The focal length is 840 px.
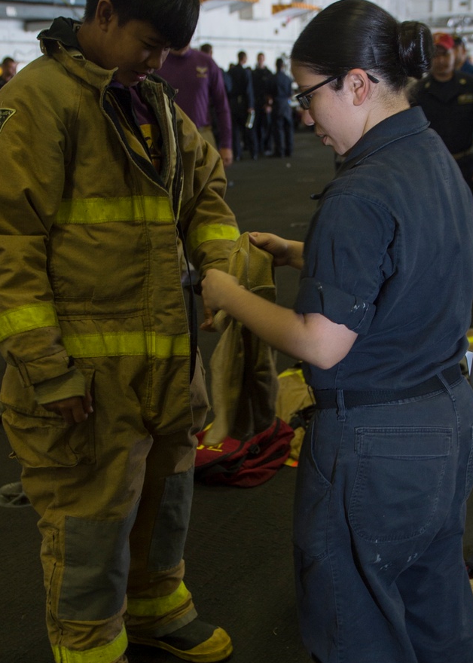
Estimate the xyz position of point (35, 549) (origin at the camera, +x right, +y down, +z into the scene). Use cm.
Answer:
(-70, 76, 290)

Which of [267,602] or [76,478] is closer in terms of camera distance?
[76,478]

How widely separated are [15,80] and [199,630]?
1.49 m

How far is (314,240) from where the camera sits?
1.43 metres

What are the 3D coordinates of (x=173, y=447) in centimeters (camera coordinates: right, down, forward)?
(-16, 29, 212)

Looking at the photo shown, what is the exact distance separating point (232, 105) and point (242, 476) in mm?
13815

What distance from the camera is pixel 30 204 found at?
171 centimetres

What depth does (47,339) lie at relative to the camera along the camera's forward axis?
67.3 inches

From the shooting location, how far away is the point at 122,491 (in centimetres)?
192

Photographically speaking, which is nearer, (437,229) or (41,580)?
(437,229)

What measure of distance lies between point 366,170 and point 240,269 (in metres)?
0.43

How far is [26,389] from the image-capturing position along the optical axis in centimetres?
183

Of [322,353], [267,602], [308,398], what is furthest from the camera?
[308,398]

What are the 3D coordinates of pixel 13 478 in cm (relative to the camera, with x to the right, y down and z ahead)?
(-93, 62, 350)

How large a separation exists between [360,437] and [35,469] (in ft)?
2.68

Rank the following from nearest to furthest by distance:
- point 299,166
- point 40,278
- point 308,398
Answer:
point 40,278, point 308,398, point 299,166

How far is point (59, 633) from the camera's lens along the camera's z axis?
201 centimetres

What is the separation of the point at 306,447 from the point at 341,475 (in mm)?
110

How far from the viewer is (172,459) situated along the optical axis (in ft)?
6.99

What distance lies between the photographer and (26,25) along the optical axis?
19163 millimetres

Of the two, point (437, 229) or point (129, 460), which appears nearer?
point (437, 229)

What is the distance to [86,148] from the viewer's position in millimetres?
1791

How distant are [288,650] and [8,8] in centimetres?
1811
